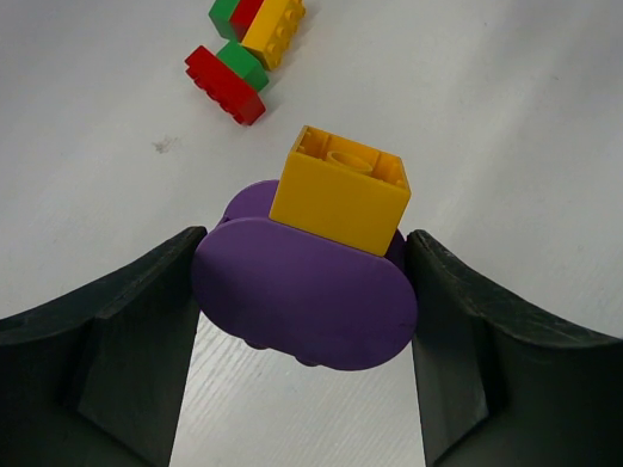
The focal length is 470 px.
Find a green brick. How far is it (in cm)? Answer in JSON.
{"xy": [234, 55], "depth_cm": 35.0}
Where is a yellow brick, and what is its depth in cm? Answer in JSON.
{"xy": [343, 192], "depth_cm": 11.2}
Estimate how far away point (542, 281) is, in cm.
30.5
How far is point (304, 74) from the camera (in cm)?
37.2
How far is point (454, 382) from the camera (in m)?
0.090
